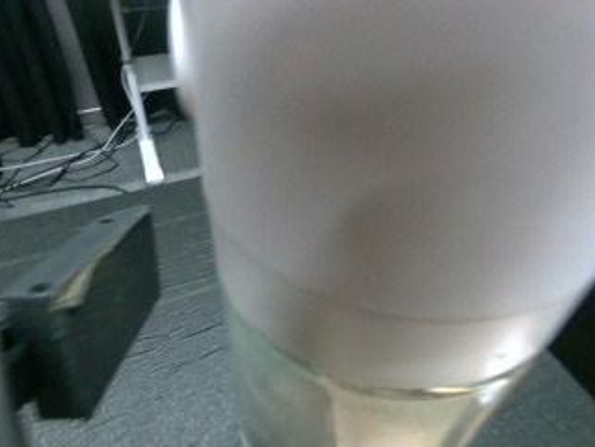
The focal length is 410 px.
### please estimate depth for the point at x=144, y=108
212 centimeters

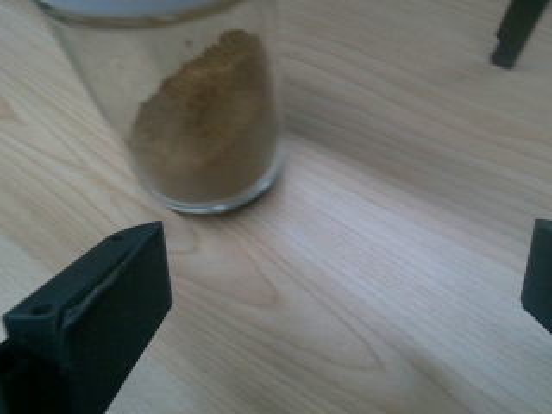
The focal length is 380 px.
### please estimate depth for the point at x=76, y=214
16 centimeters

